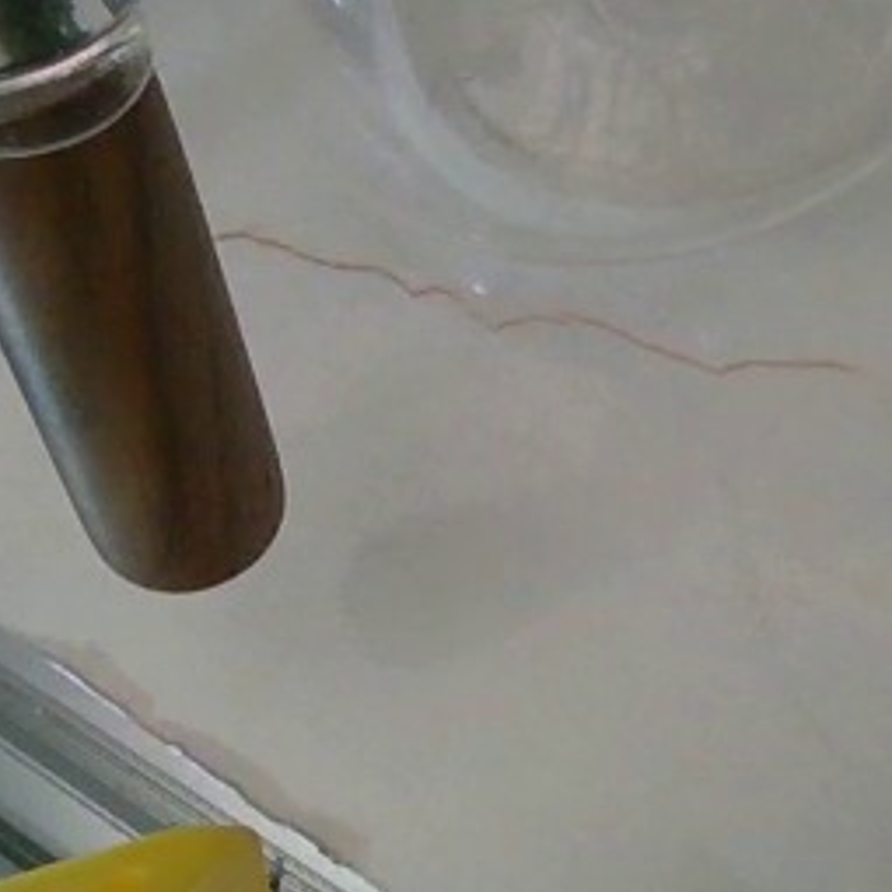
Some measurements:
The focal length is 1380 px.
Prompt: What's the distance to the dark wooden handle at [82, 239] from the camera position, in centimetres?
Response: That's 11.0 centimetres.

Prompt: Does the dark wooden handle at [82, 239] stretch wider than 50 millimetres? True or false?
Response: false

